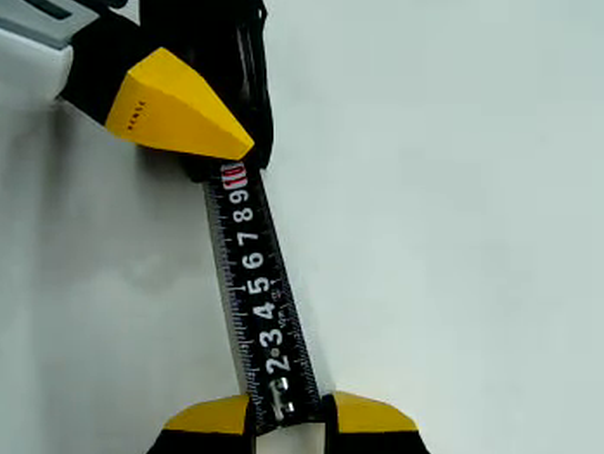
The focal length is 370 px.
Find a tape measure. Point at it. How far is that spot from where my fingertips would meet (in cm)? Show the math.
Where the fingertips would meet: pixel (302, 380), depth: about 12.5 cm
Tape measure: pixel (265, 333), depth: about 11.2 cm
Forward = object depth - fingertip depth = 11.2 - 12.5 = -1.3 cm
Right of the fingertips: about -1.2 cm
Down from the fingertips: about -2.4 cm
Distance = sqrt(forward^2 + right^2 + down^2) = sqrt((-1.3)^2 + (-1.2)^2 + (-2.4)^2) = 3.0 cm
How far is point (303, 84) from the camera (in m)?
0.19
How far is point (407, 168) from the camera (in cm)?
16.2
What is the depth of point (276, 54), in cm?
20.8
